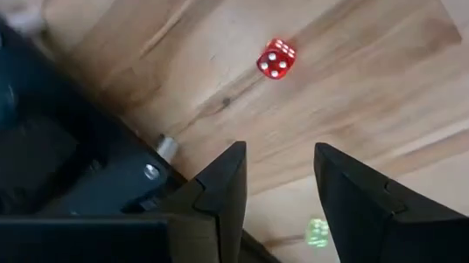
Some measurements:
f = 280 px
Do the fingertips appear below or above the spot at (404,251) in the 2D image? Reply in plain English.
The fingertips appear above the spot at (404,251) in the 2D image.
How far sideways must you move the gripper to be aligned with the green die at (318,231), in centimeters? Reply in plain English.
Measured sideways from the fingers, the position of the green die at (318,231) is 3.8 centimeters to the right.
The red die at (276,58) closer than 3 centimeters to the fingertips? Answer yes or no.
No
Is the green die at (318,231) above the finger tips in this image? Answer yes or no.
No.
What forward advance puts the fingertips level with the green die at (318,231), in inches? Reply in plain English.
The remaining forward travel before the fingers are even with the green die at (318,231) is 2.7 inches.
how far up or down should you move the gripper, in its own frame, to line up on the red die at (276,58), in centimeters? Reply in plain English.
In the gripper frame, the vertical correction needed to align with the red die at (276,58) is 3.2 centimeters up.
